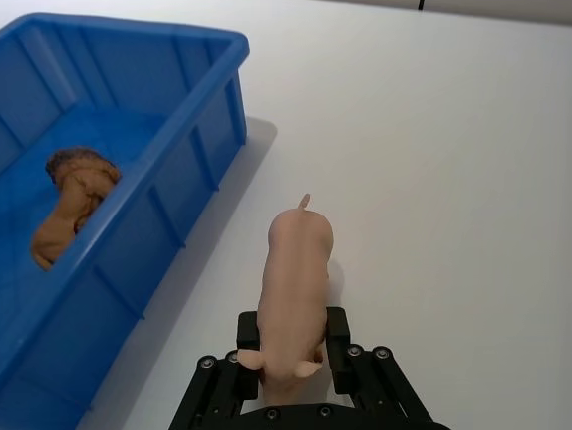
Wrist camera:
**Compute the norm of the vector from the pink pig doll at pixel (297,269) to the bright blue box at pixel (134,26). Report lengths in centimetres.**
20.8

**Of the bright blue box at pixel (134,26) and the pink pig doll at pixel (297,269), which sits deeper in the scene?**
bright blue box

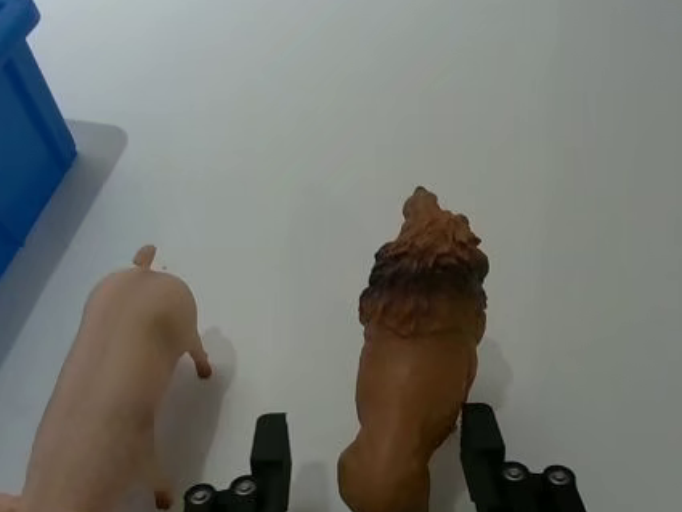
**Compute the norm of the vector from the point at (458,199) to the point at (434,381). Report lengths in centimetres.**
12.1

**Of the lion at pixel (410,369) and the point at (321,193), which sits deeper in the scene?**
point at (321,193)

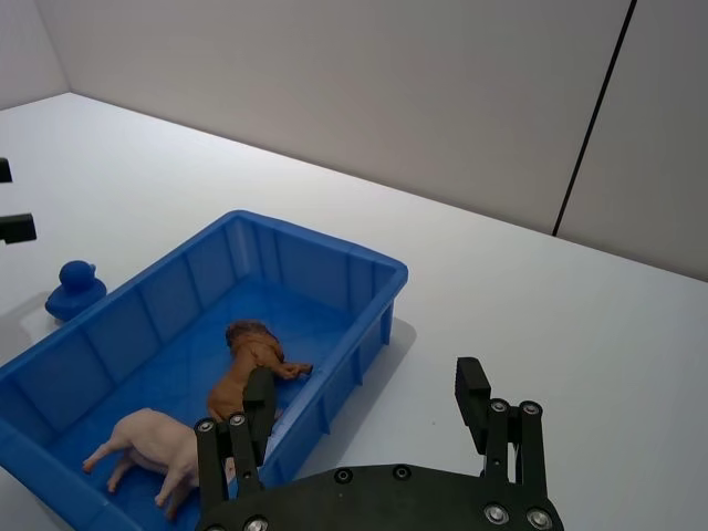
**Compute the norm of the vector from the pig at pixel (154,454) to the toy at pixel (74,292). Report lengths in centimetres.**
20.3

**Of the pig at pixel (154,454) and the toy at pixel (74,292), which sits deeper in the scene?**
toy

